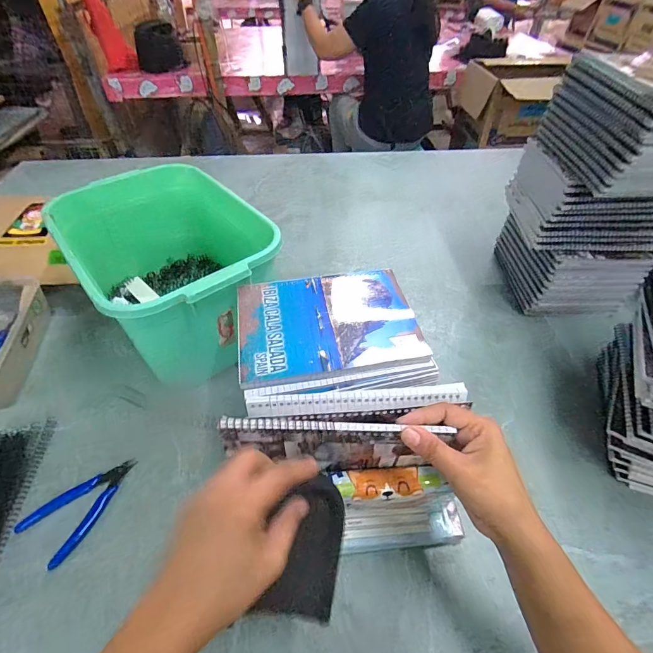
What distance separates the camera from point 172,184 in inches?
25.70

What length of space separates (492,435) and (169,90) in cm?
223.9

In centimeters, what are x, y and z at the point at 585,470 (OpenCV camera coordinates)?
(32.2, 17.9, 44.9)

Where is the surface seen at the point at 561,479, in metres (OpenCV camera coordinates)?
(0.287, 0.188, 0.442)

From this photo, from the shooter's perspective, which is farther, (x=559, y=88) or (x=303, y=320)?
(x=559, y=88)

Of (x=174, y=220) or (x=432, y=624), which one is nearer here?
(x=432, y=624)

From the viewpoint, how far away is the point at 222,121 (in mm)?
1898

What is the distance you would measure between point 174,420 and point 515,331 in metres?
0.555

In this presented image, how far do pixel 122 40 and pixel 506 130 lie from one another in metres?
1.969

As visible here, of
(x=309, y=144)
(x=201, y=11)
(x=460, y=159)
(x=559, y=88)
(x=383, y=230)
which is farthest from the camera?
(x=309, y=144)

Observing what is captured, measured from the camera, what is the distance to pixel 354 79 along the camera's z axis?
6.087ft

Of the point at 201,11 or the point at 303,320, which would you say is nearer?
the point at 303,320

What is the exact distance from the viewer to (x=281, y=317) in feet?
1.364

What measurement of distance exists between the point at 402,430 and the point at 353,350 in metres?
0.110

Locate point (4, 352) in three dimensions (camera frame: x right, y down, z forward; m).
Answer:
(-0.449, 0.036, 0.510)

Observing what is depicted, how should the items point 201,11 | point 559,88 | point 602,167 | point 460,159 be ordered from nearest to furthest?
point 602,167 → point 559,88 → point 460,159 → point 201,11

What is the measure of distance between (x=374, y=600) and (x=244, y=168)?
1.066m

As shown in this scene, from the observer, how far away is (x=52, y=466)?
464 mm

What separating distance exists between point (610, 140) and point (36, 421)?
2.749ft

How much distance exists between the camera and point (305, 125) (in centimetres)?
225.2

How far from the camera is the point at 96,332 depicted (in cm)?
61.6

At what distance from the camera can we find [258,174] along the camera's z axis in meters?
1.039

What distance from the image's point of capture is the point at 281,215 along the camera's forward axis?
2.898 ft
